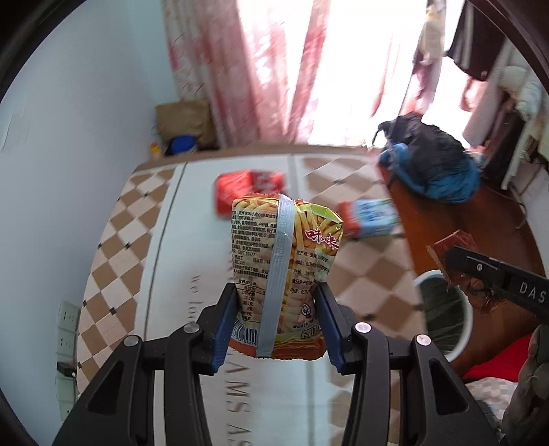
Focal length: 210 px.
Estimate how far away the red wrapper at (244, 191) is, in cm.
30.0
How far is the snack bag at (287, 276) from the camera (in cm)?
11.6
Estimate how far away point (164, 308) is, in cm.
25.5
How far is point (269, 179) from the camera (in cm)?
30.1
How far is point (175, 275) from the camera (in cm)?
28.2
